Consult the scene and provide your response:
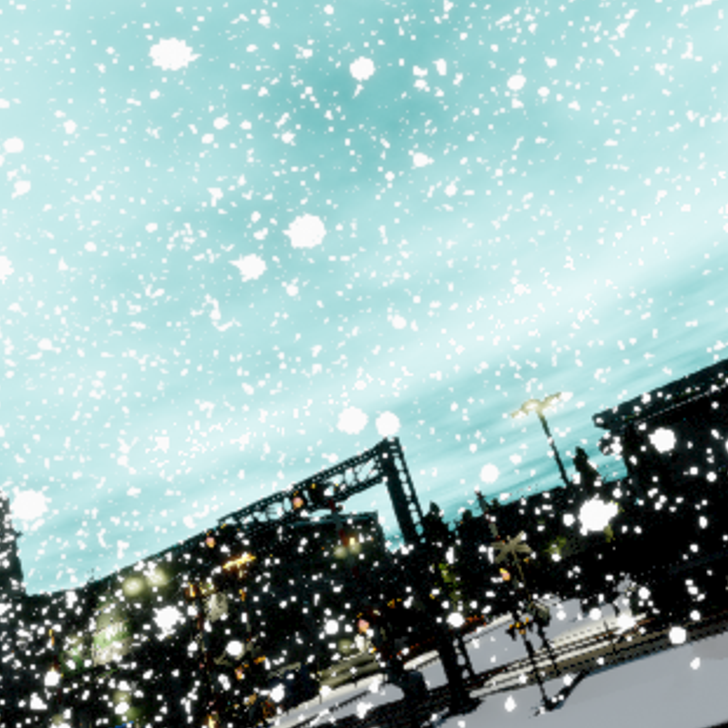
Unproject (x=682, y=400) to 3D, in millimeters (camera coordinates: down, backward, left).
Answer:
(2221, -42896, -19267)

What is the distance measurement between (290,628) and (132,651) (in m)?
13.2

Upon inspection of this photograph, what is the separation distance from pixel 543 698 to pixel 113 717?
45.1 metres

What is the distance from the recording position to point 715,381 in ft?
138

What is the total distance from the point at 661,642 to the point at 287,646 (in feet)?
155

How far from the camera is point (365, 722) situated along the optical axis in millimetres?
31725

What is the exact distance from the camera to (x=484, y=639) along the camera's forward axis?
57.6 meters

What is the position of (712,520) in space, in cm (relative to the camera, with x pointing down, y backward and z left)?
(559, -2542, -1253)

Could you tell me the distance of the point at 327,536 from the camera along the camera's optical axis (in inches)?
2953

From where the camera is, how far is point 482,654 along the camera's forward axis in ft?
149

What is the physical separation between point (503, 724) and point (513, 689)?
5.61 metres

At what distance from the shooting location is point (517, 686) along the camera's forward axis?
23.9 meters

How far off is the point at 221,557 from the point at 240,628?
18.6 feet

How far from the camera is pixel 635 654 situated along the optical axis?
841 inches

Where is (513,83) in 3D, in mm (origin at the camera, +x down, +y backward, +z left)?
(-1781, -4656, -974)

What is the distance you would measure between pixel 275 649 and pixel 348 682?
664cm

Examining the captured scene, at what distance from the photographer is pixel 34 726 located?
59326 mm

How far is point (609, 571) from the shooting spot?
48.0 meters
